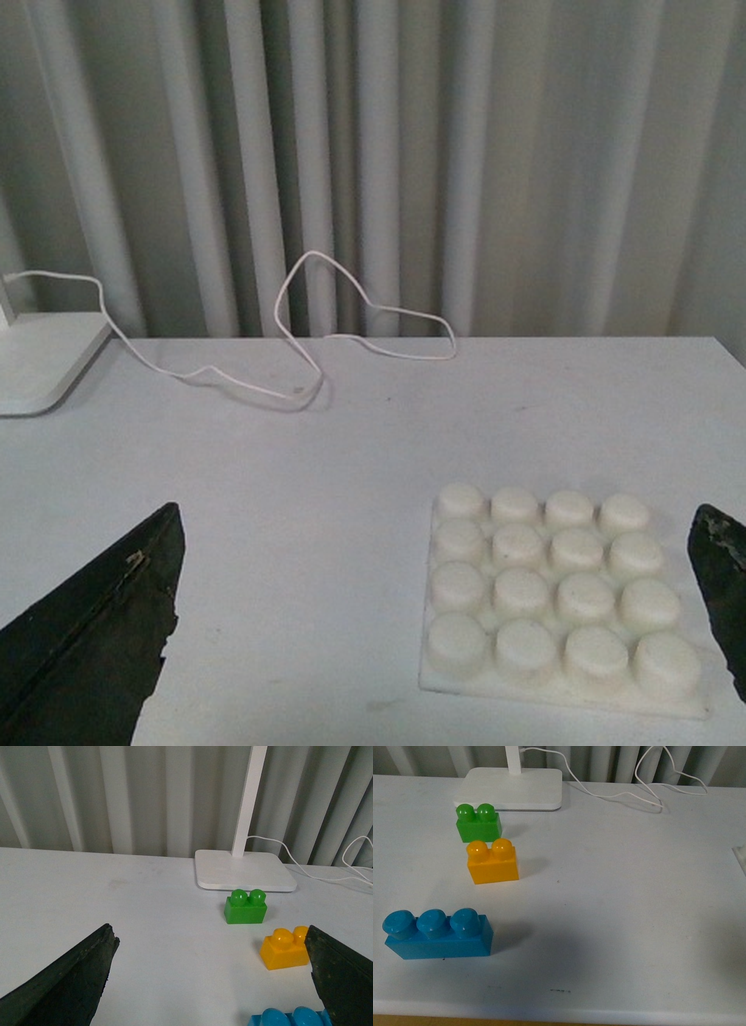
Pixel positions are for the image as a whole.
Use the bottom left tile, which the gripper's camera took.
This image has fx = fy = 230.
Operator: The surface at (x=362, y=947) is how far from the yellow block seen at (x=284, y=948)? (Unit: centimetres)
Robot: Roughly 17.6 cm.
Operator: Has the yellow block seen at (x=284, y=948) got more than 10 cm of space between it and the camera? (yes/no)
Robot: Yes.
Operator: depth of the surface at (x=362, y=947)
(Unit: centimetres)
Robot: Roughly 38.0 cm.
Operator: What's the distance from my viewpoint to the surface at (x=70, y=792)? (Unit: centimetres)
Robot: The surface at (x=70, y=792) sits about 56.6 cm away.
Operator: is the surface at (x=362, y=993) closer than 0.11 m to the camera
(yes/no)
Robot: Yes.
